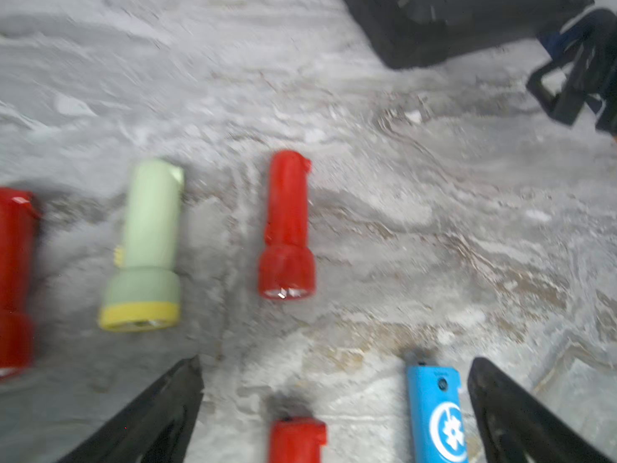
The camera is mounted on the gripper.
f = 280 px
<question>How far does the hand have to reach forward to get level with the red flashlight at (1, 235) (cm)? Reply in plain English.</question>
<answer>The approach-axis offset between the TCP and the red flashlight at (1, 235) is 9.9 cm.</answer>
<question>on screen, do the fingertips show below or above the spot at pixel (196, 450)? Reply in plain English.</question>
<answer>In the picture, the fingertips are above the spot at pixel (196, 450).</answer>
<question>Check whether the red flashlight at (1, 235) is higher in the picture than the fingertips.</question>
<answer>Yes.</answer>
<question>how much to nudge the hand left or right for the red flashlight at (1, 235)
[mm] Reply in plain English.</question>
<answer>In the left-right direction, the red flashlight at (1, 235) is displaced from the claw by 223 mm to the left.</answer>
